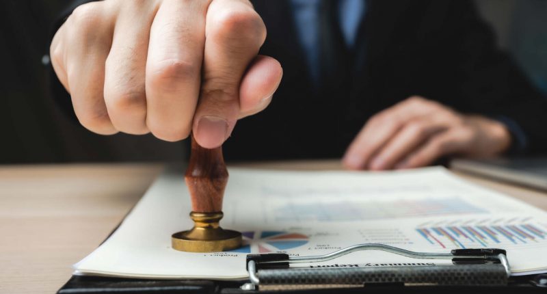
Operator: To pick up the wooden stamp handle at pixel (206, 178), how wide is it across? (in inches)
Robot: I'd put it at 0.6 inches.
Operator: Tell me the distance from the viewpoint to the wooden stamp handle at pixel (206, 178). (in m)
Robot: It's about 0.281 metres away.
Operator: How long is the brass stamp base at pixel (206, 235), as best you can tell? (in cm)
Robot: I make the brass stamp base at pixel (206, 235) about 2.7 centimetres.
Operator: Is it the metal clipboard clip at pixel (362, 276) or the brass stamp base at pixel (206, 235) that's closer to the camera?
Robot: The metal clipboard clip is nearer.
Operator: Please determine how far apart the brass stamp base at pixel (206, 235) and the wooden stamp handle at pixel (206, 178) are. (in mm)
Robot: I get 22 millimetres.
